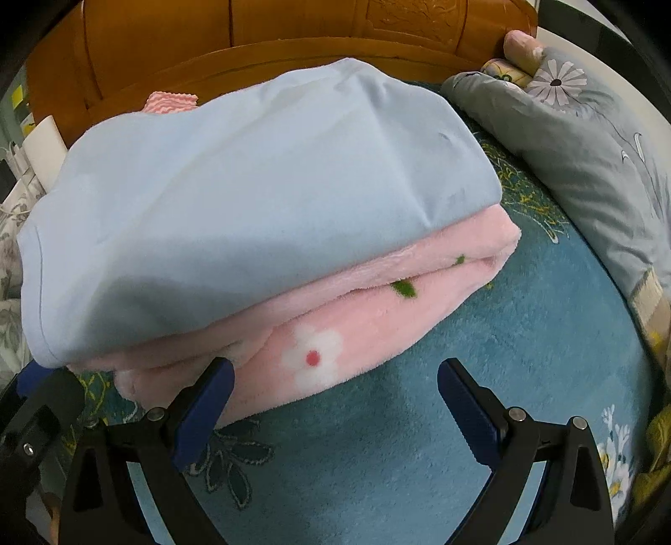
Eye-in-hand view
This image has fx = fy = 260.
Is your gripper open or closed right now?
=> My gripper is open, with its two fingers spread apart.
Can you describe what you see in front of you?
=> I'm looking down at a bed with a wooden headboard, where folded fabrics are stacked on a patterned sheet. A smooth cloth lies over a fluffy blanket with a flower on it, and more bedding is bunched up on the right. My two gripper fingers reach in from the bottom of the view.
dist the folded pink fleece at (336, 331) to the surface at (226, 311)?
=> I get 0.055 meters.
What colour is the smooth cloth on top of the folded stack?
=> It is light blue.
